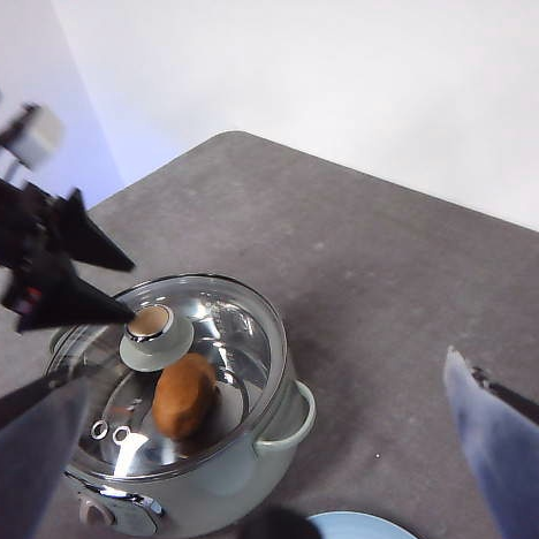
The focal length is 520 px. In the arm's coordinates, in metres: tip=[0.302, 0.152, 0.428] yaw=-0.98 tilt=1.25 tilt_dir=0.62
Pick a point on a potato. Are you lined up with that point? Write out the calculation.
Potato: at (184, 395)
Spot straight below the gripper: below the image
Gap right in the image ≈ -0.108 m
Gap up in the image ≈ 0.232 m
Image right, in the arm's axes = (cos(yaw), sin(yaw)) = (cos(-0.98), sin(-0.98)) = (0.557, -0.830)
Image up, in the arm's axes = (-sin(yaw), cos(yaw)) = (0.830, 0.557)
Move = gap right · image right + gap up · image up = -0.108 · (0.557, -0.830) + 0.232 · (0.830, 0.557) = (0.132, 0.219) m
New position = tip + move = (0.302, 0.152) + (0.132, 0.219) = (0.434, 0.371) m
Length of the move = √(0.132² + 0.219²) = 0.256 m
Lined up (within 0.02 m)? 0.256 ≥ 0.02, so no
